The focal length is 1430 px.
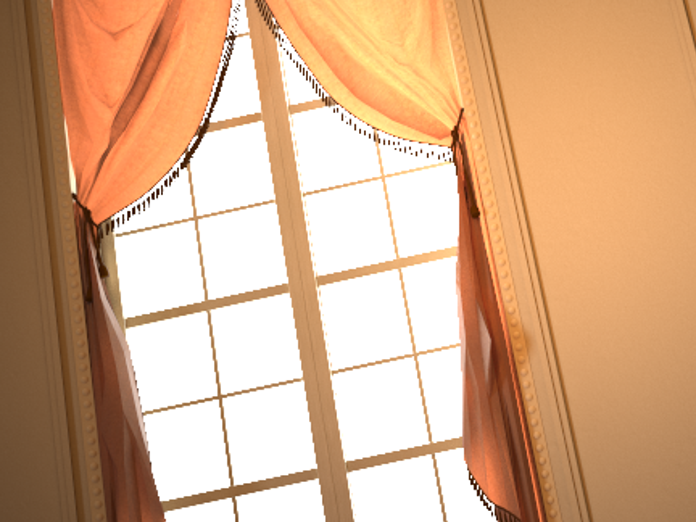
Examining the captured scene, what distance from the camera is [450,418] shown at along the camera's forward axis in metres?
4.61

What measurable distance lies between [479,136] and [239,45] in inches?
40.8

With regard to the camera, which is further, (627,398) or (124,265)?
(124,265)

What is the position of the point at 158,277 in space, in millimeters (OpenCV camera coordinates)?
(-628, 54, 4929)

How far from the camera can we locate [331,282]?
479 cm

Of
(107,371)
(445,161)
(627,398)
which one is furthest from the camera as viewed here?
(445,161)

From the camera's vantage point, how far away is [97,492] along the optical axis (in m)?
4.50

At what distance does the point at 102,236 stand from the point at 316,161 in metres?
0.74

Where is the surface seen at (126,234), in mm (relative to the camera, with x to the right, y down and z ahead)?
(-743, -94, 4987)

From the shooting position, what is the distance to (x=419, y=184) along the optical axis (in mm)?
4819

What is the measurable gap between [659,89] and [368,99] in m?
0.96

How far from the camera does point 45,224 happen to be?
4.73 metres

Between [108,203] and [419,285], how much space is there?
104 cm

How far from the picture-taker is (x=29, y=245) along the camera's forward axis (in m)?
4.73

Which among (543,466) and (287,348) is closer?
(543,466)

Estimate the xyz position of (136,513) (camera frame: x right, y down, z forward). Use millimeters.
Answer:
(-611, 735, 4341)

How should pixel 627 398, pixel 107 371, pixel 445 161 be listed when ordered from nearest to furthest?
pixel 627 398
pixel 107 371
pixel 445 161

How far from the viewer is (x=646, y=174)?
13.9 feet

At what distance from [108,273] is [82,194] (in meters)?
0.28

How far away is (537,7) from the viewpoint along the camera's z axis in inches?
178

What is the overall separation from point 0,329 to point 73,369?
261 millimetres

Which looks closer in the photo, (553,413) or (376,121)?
(553,413)

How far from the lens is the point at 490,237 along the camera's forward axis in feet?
14.6
